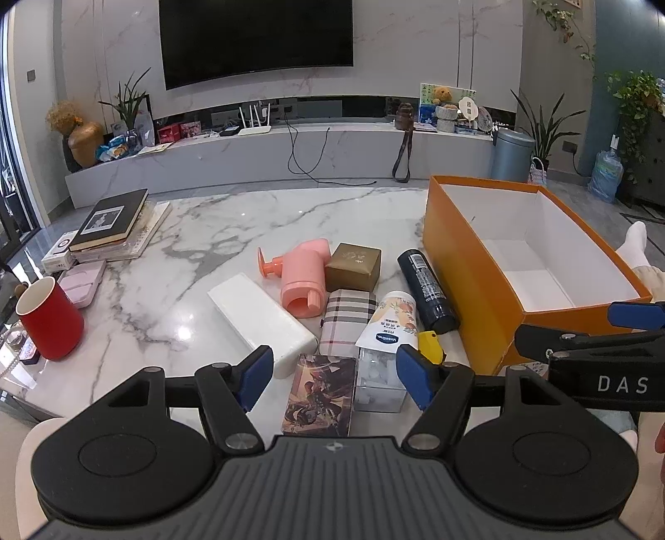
[INFO] dark can in frame: Yes
[INFO] the plaid case camera distance: 33.7 cm
[INFO] Euclidean distance pixel <203, 40> to pixel <354, 174>: 132.2 cm
[INFO] pink pump bottle (x, y): <301, 278>
